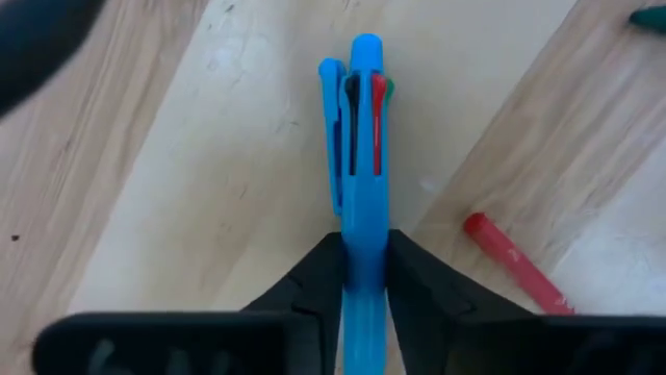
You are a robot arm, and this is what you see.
Input: The spot at column 488, row 24 is less than 2 inches from camera, true?
Output: no
Input: What distance is there between the spot at column 488, row 24 and the spot at column 269, row 121? Reply in plain English.
Output: In the real scene, the spot at column 488, row 24 and the spot at column 269, row 121 are separated by 2.3 inches, point to point.
Input: distance from camera to the red pen at column 516, row 259? Reply in plain English.
Output: Measured from the camera, the red pen at column 516, row 259 is 3.7 inches away.
Input: quick check: the spot at column 196, row 278 or the blue multi-colour pen at column 358, row 124 closer to cam? Reply in plain English.
Output: In this photo, of the spot at column 196, row 278 and the blue multi-colour pen at column 358, row 124, the one closer to the camera is the blue multi-colour pen at column 358, row 124.
Input: How far is the spot at column 222, row 183 from me, looking through this camera? Reply in plain English.
Output: In this image, the depth of the spot at column 222, row 183 is roughly 3.8 inches.
Input: Range to the spot at column 395, row 225? Reply in plain English.
Output: The depth of the spot at column 395, row 225 is 3.8 inches.
Input: How much distance separates the camera from the spot at column 211, row 199? Reply in plain English.
Output: The z-distance from the camera to the spot at column 211, row 199 is 3.9 inches.
